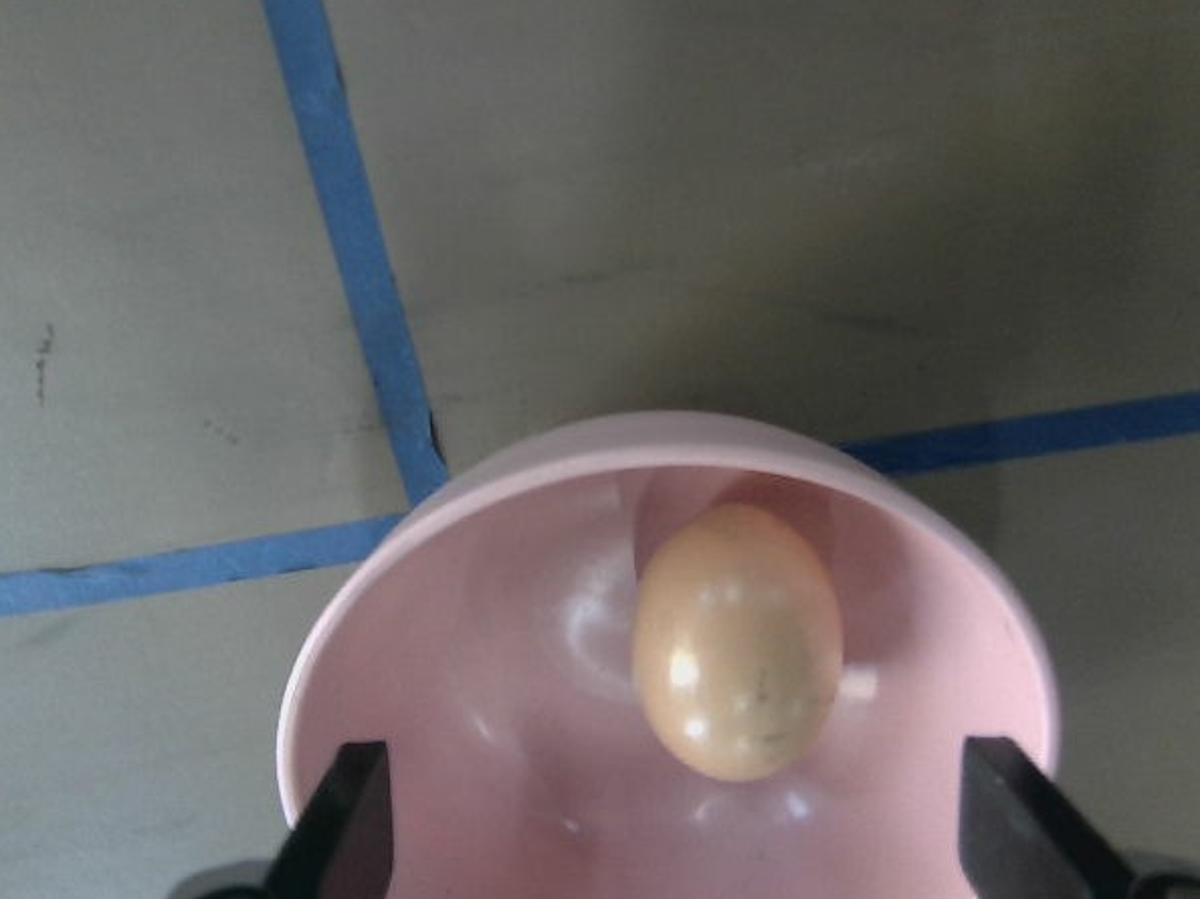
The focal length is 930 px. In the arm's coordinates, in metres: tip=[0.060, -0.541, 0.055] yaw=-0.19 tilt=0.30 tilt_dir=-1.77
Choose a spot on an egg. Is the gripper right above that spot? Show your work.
Egg: at (738, 627)
Where the gripper would land: (660, 670)
Offset right in the picture: about 0.014 m
Offset up in the picture: about 0.011 m
Picture right, in the arm's axes = (cos(yaw), sin(yaw)) = (cos(-0.19), sin(-0.19)) = (0.982, -0.189)
Picture up, in the arm's axes = (-sin(yaw), cos(yaw)) = (0.189, 0.982)
Move = offset right * picture right + offset up * picture up = 0.014 * (0.982, -0.189) + 0.011 * (0.189, 0.982) = (0.016, 0.008) m
Goal = tip + move = (0.060, -0.541) + (0.016, 0.008) = (0.076, -0.533) m
Length of the move = sqrt(0.016^2 + 0.008^2) = 0.018 m
Lined up (within 0.02 m)? 0.018 < 0.02, so yes
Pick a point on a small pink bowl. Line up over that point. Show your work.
Small pink bowl: at (473, 647)
Where the gripper would land: (660, 670)
Offset right in the picture: about -0.039 m
Offset up in the picture: about -0.004 m
Picture right, in the arm's axes = (cos(yaw), sin(yaw)) = (cos(-0.19), sin(-0.19)) = (0.982, -0.189)
Picture up, in the arm's axes = (-sin(yaw), cos(yaw)) = (0.189, 0.982)
Move = offset right * picture right + offset up * picture up = -0.039 * (0.982, -0.189) + (-0.004) * (0.189, 0.982) = (-0.039, 0.003) m
Goal = tip + move = (0.060, -0.541) + (-0.039, 0.003) = (0.021, -0.538) m
Length of the move = sqrt((-0.039)^2 + 0.003^2) = 0.039 m
Lined up before the move (within 0.02 m)? 0.039 >= 0.02, so no
